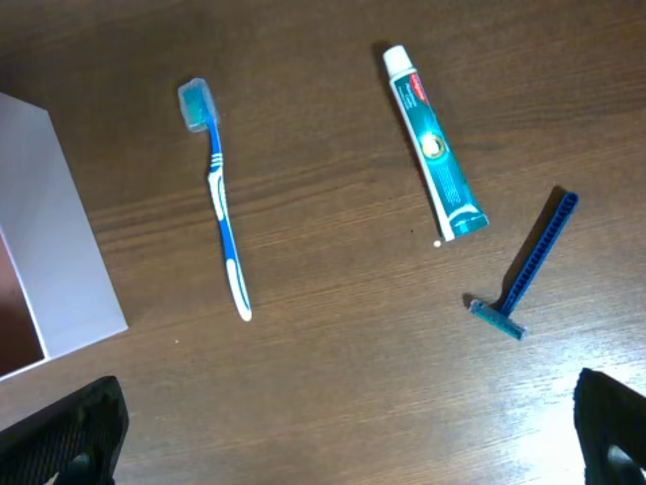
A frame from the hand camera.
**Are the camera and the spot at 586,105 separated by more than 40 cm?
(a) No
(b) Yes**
(a)

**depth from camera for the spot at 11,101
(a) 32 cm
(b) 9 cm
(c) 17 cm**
(a)

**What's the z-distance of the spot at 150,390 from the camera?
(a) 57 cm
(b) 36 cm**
(b)

